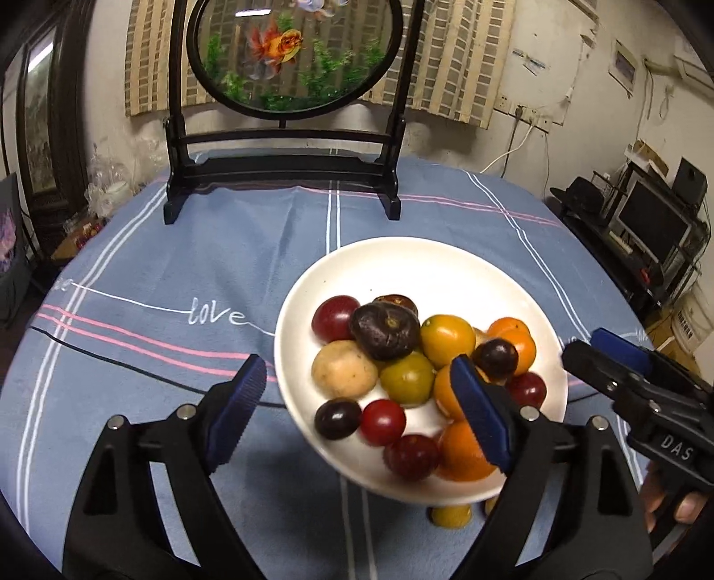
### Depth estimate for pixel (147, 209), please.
0.326 m.

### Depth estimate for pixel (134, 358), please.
0.172 m.

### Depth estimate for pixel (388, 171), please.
0.402 m.

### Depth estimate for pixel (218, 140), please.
0.331 m.

